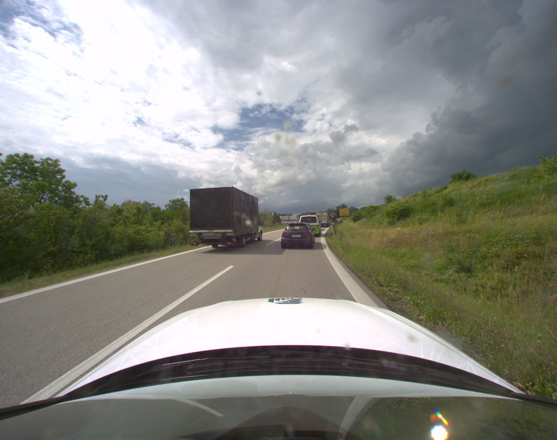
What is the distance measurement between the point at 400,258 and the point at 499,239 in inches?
119

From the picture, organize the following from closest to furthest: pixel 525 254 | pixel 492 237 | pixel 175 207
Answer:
pixel 525 254 < pixel 492 237 < pixel 175 207

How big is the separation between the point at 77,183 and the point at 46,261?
32.6 ft

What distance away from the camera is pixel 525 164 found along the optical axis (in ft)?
68.7

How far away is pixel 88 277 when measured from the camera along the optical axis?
19.5ft

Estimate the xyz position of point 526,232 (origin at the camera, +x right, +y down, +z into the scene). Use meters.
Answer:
(7.02, 0.40, 5.98)

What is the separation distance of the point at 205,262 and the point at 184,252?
341 centimetres

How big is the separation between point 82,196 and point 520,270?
26489 mm

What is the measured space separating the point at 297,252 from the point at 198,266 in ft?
15.0

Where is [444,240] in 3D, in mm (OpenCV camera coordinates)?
(6731, 874, 8643)

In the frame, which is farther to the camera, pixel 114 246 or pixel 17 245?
pixel 114 246

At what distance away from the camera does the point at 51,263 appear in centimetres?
903

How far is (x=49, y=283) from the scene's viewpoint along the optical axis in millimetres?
5397

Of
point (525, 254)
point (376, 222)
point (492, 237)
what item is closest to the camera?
point (525, 254)

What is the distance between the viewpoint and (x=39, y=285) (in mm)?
5174

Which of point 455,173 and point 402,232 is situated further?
point 455,173

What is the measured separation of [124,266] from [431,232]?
12871 mm

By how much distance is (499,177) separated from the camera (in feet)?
69.7

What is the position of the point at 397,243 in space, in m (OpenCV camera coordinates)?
(6.10, 1.29, 11.08)

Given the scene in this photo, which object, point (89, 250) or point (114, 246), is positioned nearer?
point (89, 250)

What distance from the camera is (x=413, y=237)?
10579 millimetres

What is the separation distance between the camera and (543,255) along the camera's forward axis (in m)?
5.15

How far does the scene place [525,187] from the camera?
12998 millimetres
